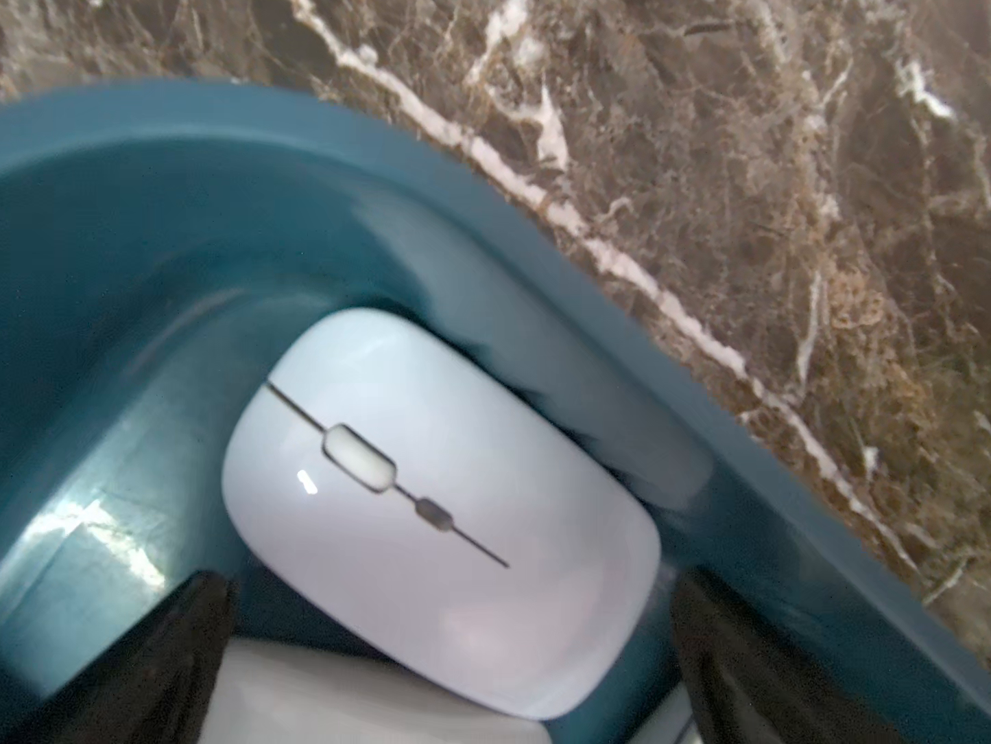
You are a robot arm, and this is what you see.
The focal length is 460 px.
(1) Longest side of the slim white mouse at [415, 500] — how long? Answer in cm.
Solution: 9.9
(2) The slim white mouse at [415, 500] is how far from the camera? Answer in cm.
Solution: 9.3
